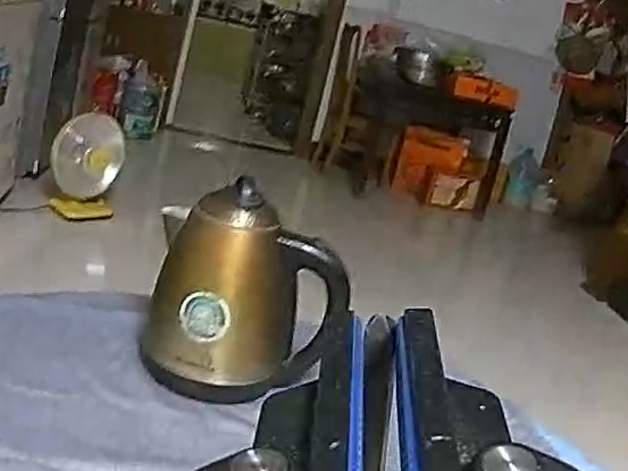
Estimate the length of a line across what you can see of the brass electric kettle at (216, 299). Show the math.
Real size ≈ 22.5 cm
Edge pixels: (143, 329), (334, 252)
Size in pixels = √((334 − 143)² + (329 − 252)²) = 206 px
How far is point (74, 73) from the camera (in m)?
3.38
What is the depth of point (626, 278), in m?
3.35
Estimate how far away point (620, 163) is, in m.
3.30
